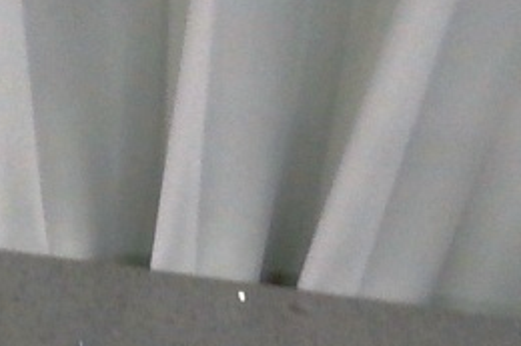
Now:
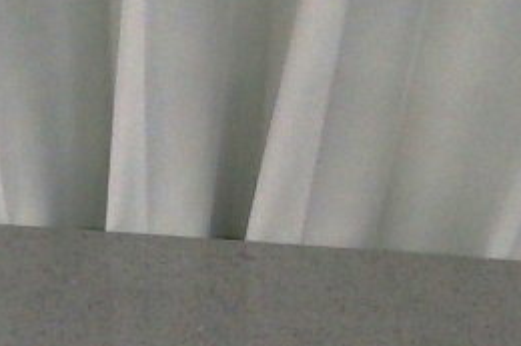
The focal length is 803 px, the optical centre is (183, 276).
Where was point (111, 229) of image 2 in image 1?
[156, 268]
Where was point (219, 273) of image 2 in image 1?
[269, 328]
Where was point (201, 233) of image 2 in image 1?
[251, 278]
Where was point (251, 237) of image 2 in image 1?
[304, 285]
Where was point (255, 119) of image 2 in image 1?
[319, 165]
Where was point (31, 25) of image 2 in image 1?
[83, 58]
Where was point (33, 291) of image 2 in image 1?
[72, 341]
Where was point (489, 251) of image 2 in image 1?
out of view
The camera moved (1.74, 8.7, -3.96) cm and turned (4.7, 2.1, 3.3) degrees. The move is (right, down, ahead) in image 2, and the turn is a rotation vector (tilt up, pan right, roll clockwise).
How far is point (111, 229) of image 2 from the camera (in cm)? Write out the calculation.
Same point in image 1: (156, 268)
Lens distortion: small
With the camera's turn undone = (156, 268) rotated by (-4.7, -2.1, -3.3) degrees = (128, 336)
Shift in y = 336 − 229 = 107 px
Pixels from centre = 336 − 276 = 60 px
Depth = (focal length × move down − pixels from centre × move ahead) / shift = (803 × 8.7 − 60 × (-3.96)) / 107 = (6986.1 − (-237.6)) / 107 = 7223.7 / 107 = 67.5 cm
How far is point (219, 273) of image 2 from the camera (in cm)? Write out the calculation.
Same point in image 1: (269, 328)
Lens distortion: small
With the camera's turn undone = (269, 328) rotated by (-4.7, -2.1, -3.3) degrees = (245, 390)
Shift in y = 390 − 273 = 117 px
Pixels from centre = 390 − 276 = 114 px
Depth = (focal length × move down − pixels from centre × move ahead) / shift = (803 × 8.7 − 114 × (-3.96)) / 117 = (6986.1 − (-451.44)) / 117 = 7437.54 / 117 = 63.6 cm
